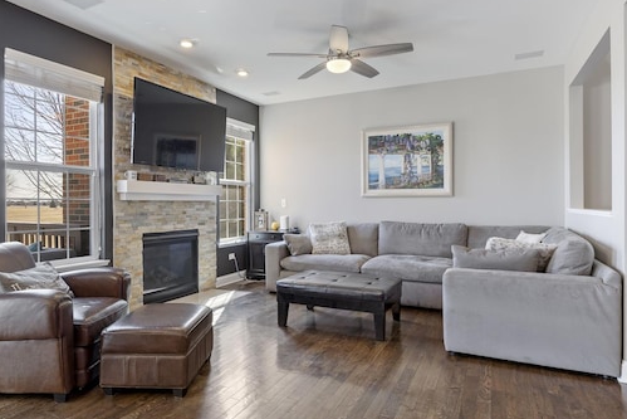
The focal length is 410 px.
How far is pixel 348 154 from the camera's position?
5935 mm

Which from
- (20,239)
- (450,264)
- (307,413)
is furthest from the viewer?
(450,264)

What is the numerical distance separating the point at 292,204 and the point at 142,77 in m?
2.86

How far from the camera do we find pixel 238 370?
9.19 ft

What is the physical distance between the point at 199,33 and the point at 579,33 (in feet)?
11.6

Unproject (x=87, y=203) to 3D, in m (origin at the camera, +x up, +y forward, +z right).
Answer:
(0.06, 3.87, -2.20)

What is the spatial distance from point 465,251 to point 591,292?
84 cm

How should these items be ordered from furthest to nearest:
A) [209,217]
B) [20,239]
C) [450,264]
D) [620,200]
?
1. [209,217]
2. [450,264]
3. [20,239]
4. [620,200]

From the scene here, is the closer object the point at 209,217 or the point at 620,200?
the point at 620,200

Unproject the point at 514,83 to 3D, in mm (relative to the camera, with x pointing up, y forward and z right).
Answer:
(1524, 5014, 2426)

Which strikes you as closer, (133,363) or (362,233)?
(133,363)

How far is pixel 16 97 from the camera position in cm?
328

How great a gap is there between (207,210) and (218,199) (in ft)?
0.87

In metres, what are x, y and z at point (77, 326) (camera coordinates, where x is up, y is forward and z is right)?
(-0.71, 2.42, -1.43)

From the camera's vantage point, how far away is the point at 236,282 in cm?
581

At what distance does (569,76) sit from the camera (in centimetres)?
443

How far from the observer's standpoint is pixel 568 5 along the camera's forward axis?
131 inches

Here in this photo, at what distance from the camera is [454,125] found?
5.32m

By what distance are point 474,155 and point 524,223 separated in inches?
39.9

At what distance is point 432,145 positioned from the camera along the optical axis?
5416 mm

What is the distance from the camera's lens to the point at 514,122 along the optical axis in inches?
198

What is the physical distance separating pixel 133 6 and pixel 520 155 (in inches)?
175

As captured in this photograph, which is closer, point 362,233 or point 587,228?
point 587,228
